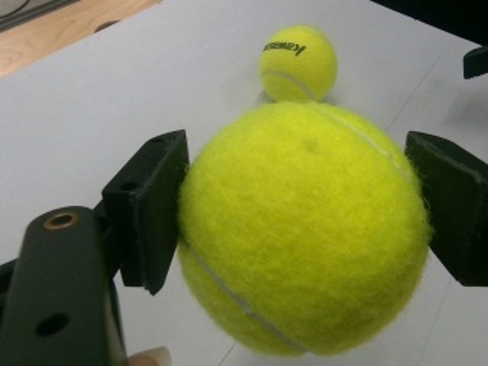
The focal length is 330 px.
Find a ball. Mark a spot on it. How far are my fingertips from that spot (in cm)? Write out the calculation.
Where the fingertips would meet: pixel (288, 168), depth ≈ 10.8 cm
Ball: pixel (302, 229), depth ≈ 7.6 cm
Ahead = object depth - fingertip depth = 7.6 - 10.8 = -3.2 cm
Right of the fingertips ≈ 0.2 cm
Down from the fingertips ≈ 1.5 cm
Total distance = √(ahead² + right² + down²) = √((-3.2)² + 0.2² + 1.5²) = 3.5 cm
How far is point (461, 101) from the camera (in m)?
0.33
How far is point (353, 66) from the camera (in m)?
0.35
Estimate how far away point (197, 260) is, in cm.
8.8
